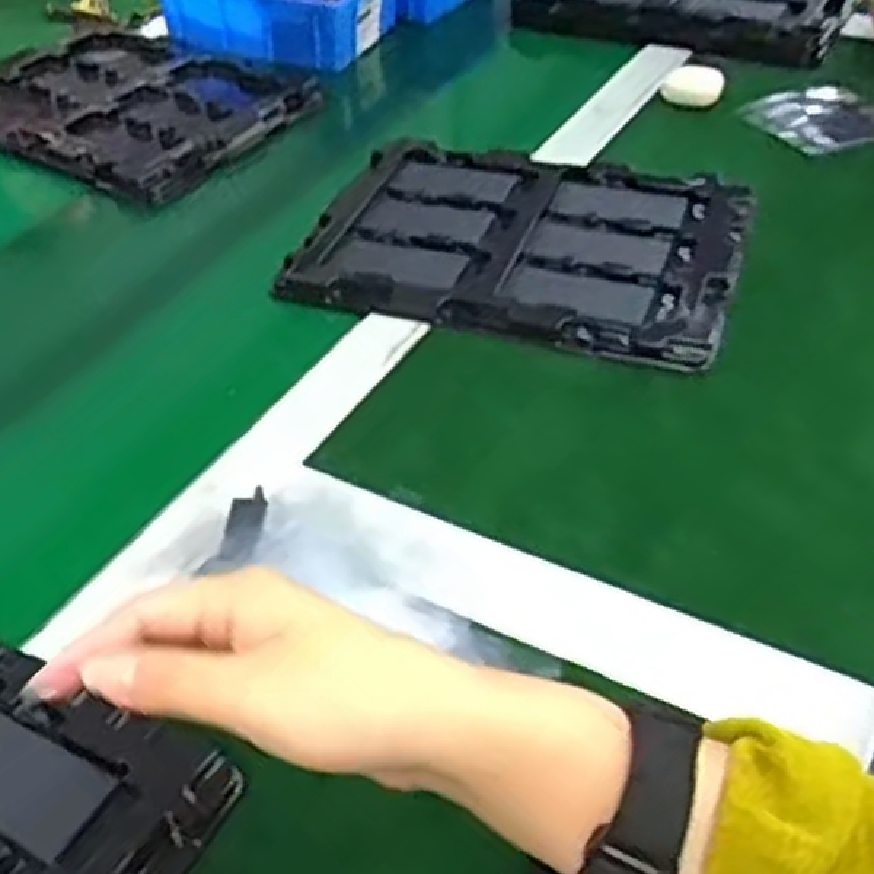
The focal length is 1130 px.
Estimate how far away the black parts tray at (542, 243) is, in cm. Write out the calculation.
Edge pixels: (321, 215), (737, 289)
True size: about 28.6 cm
Size in pixels = sqrt((737 - 321)^2 + (289 - 215)^2) = 423 px
Depth = focal length * true size / size in pixels = 1130 * 28.6 / 423 = 76.4 cm
